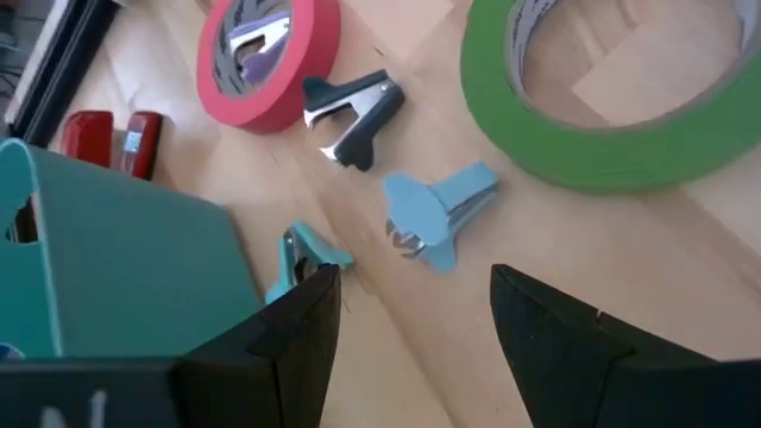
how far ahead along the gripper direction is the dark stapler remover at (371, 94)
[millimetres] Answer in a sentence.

Moving straight along its axis, the tool tip reaches the level of the dark stapler remover at (371, 94) after 124 mm.

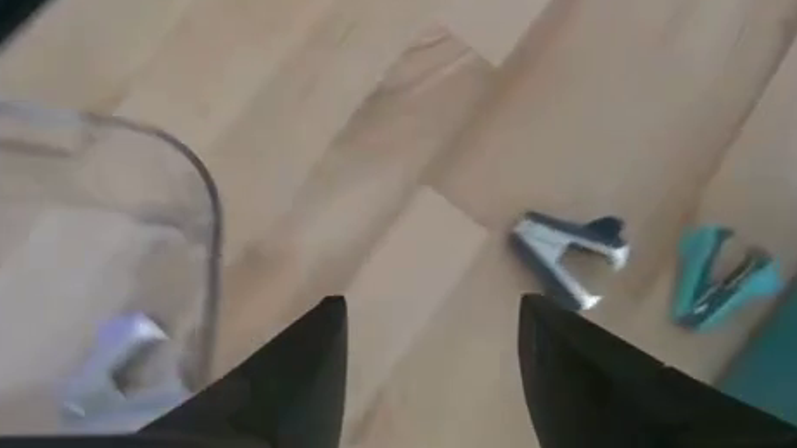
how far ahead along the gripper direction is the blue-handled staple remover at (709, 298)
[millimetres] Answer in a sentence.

Moving straight along its axis, the tool tip reaches the level of the blue-handled staple remover at (709, 298) after 171 mm.

